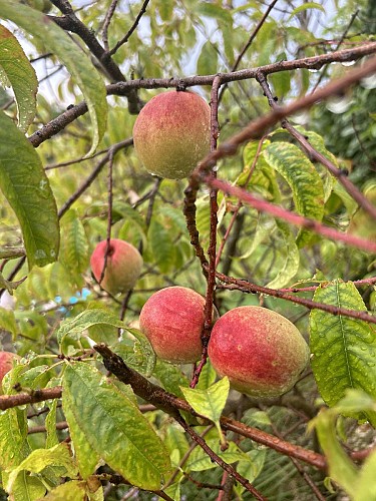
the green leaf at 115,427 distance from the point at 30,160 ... 156 mm
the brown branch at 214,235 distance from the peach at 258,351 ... 93 mm
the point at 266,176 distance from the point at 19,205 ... 333 mm
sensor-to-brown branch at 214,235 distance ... 463 mm
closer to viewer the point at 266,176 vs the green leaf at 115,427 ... The green leaf at 115,427
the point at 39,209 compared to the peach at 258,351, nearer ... The point at 39,209
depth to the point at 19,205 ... 435 mm
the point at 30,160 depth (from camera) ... 430 mm
